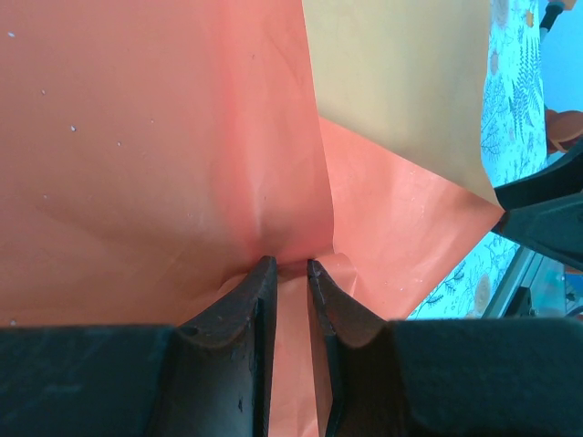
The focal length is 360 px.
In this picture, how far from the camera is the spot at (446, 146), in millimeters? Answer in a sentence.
In camera coordinates, the spot at (446, 146) has a depth of 259 millimeters.
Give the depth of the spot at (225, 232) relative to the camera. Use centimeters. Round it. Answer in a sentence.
The estimated depth of the spot at (225, 232) from the camera is 14 centimeters.
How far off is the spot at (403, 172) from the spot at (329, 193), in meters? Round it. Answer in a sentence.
The segment joining the spot at (329, 193) and the spot at (403, 172) has a length of 0.07 meters.
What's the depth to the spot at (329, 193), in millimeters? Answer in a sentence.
The spot at (329, 193) lies at roughly 160 millimeters from the camera.
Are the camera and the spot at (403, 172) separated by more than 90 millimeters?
Yes.
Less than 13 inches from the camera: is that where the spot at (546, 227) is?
Yes.
